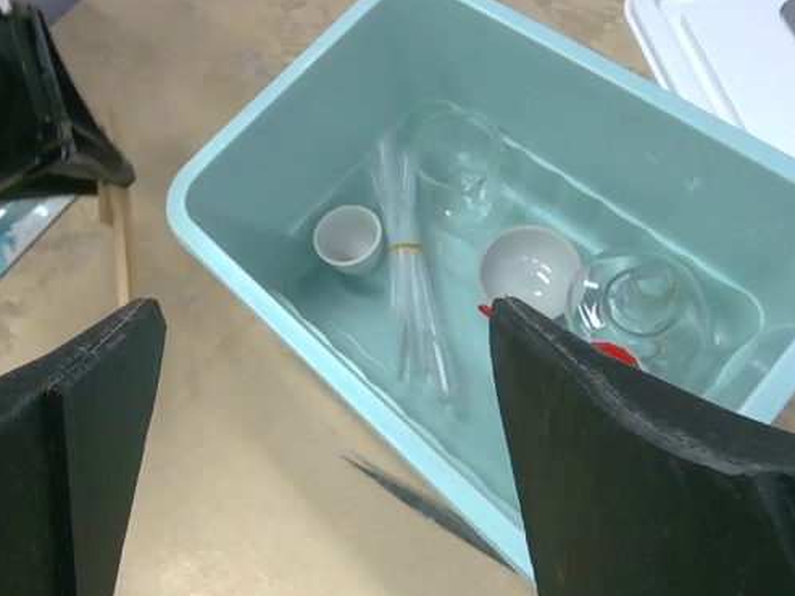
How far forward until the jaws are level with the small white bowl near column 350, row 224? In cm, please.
22.2 cm ahead.
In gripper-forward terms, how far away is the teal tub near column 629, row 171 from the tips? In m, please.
I'd say 0.192 m.
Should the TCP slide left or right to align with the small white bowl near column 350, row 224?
Right for the small white bowl near column 350, row 224.
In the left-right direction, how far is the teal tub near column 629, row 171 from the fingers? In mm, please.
Approximately 168 mm right.
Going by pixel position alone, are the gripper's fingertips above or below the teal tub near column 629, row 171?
In the 2D image, the gripper's fingertips are below the teal tub near column 629, row 171.
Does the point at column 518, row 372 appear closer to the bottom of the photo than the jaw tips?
Yes.
